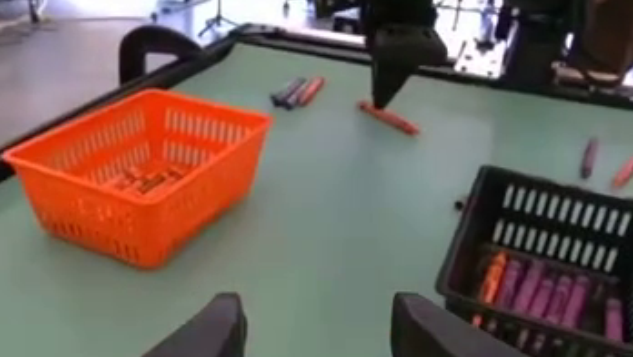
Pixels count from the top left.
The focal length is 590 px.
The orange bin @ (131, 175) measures 0.174m across.
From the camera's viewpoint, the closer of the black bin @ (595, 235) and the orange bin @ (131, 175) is the black bin.
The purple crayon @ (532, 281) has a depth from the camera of 0.365m.
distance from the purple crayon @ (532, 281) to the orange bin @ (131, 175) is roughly 0.297m
